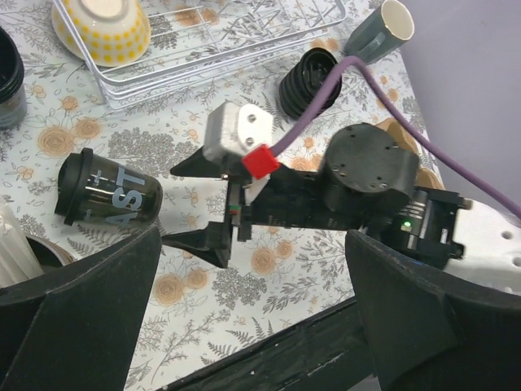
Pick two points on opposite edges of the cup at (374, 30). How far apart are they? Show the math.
Actual size ~ 7.9 cm
Endpoints: (364, 20), (394, 50)
Size in the image = sqrt((394 - 364)**2 + (50 - 20)**2) = 42 px
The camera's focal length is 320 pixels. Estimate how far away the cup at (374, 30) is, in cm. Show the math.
Distance from the camera = focal length * actual size / size in the image = 320 * 7.9 / 42 = 60.2 cm
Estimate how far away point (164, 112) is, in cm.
47.0
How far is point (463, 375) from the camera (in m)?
0.07
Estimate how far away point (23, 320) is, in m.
0.06
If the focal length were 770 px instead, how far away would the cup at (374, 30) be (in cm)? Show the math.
Distance from the camera = focal length * actual size / size in the image = 770 * 7.9 / 42 = 144.8 cm
